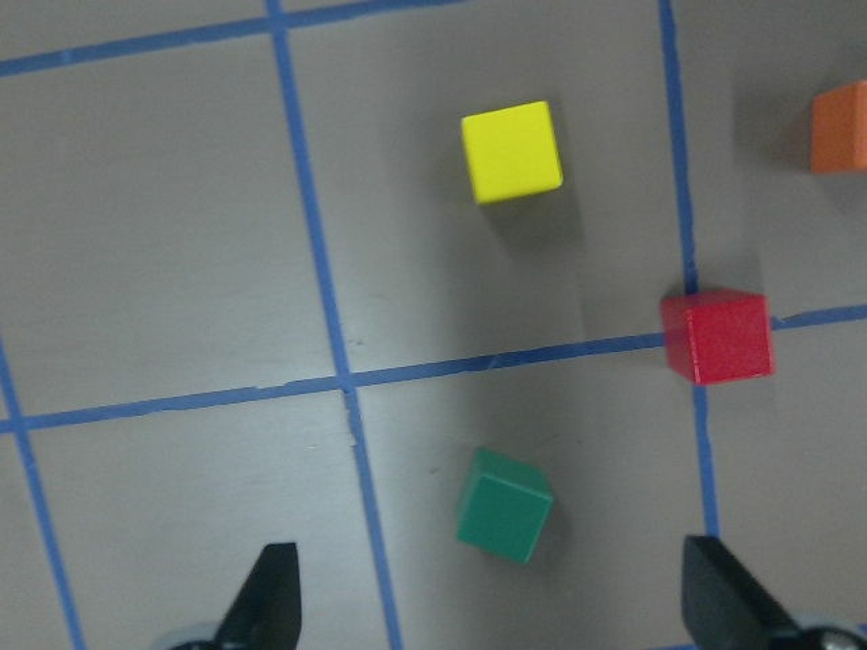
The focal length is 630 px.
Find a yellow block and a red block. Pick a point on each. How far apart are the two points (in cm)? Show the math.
Yellow block: pixel (510, 145), depth ≈ 36.2 cm
Red block: pixel (718, 331), depth ≈ 37.7 cm
Gap across the image ≈ 16.6 cm
Depth gap = 37.7 - 36.2 = 1.5 cm
Straight-line distance = sqrt(gap across the image^2 + depth gap^2) = sqrt(16.6^2 + 1.5^2) = 16.7 cm
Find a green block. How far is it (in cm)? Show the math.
Location: (507, 500)
Edge pixels: (488, 549), (520, 462)
Apparent span = sqrt((520 - 488)^2 + (549 - 462)^2) = 93 px
Physical span ≈ 6.3 cm
Distance from the camera = focal length * physical span / apparent span = 630 * 6.3 / 93 = 42.7 cm
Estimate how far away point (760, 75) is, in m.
0.398
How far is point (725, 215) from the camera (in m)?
0.414
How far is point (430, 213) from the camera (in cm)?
41.7
